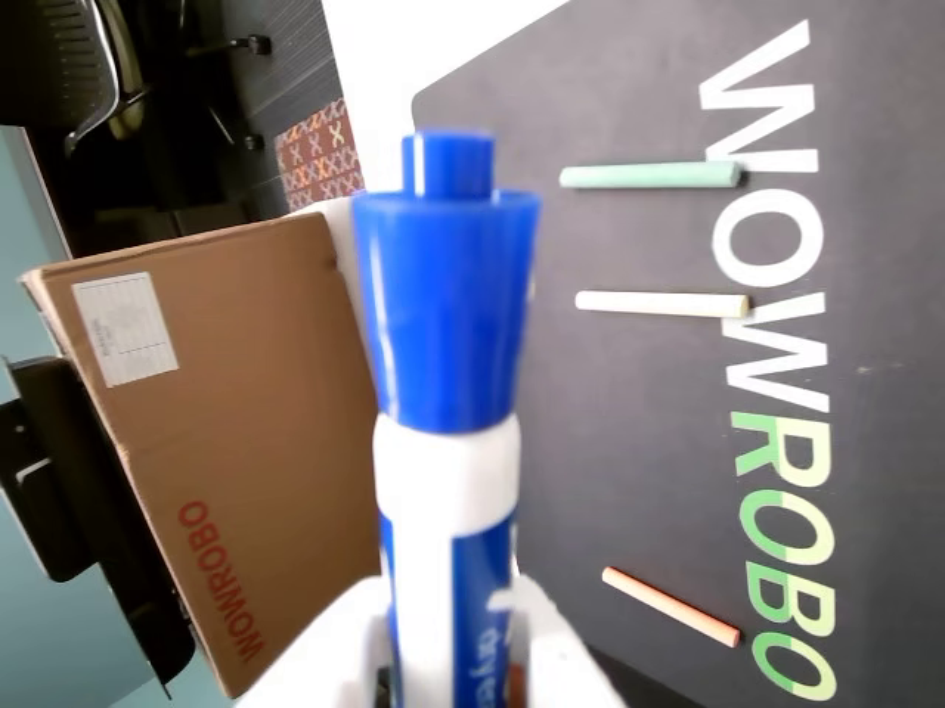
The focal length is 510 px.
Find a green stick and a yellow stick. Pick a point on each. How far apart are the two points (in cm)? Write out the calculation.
Green stick: at (650, 174), depth ≈ 22.7 cm
Yellow stick: at (662, 304), depth ≈ 24.0 cm
Gap across the image ≈ 5.7 cm
Depth gap = 24.0 − 22.7 = 1.3 cm
Distance = √(gap across the image² + depth gap²) = √(5.7² + 1.3²) = 5.8 cm
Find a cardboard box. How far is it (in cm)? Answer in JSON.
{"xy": [207, 441], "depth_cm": 44.3}
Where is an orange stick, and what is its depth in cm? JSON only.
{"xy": [671, 608], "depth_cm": 30.1}
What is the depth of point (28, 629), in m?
2.270
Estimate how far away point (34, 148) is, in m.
1.700
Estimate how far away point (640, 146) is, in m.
0.230
